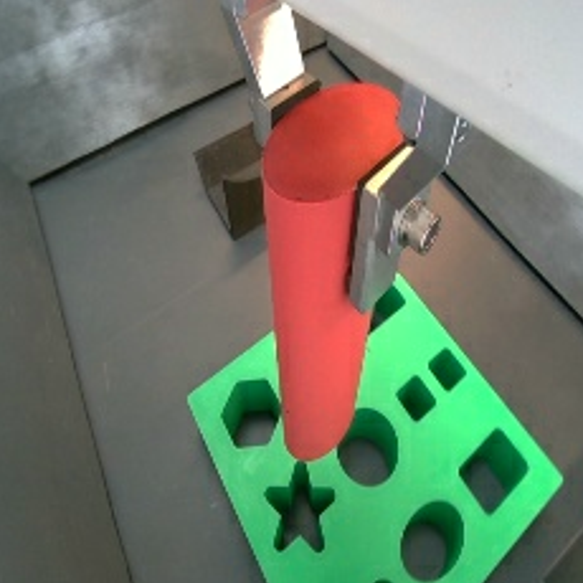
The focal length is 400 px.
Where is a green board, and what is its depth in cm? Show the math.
Position in the image: (391, 553)
Opposite edges: (259, 559), (485, 383)
Size in the image = √((485 − 259)² + (559 − 383)²) = 286 px
Actual size ≈ 22.6 cm
Distance from the camera = focal length × actual size / size in the image = 400 × 22.6 / 286 = 31.6 cm
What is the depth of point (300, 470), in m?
0.342
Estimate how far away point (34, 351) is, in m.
0.396
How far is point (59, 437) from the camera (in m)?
0.362
